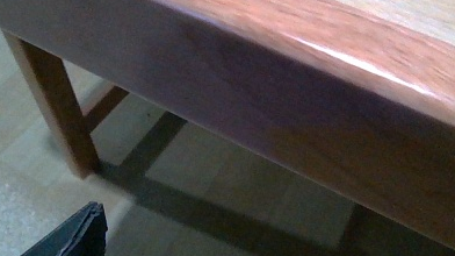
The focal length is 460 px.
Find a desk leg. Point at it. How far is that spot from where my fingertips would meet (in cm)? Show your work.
Where the fingertips would meet: pixel (288, 220), depth ≈ 10.0 cm
Desk leg: pixel (44, 70), depth ≈ 64.5 cm
Ahead = object depth - fingertip depth = 64.5 - 10.0 = 54.5 cm
Right of the fingertips ≈ -29.9 cm
Down from the fingertips ≈ -8.6 cm
Total distance = √(ahead² + right² + down²) = √(54.5² + (-29.9)² + (-8.6)²) = 62.8 cm
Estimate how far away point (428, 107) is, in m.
0.092
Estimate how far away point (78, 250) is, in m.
0.085
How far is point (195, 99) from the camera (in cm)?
12.8
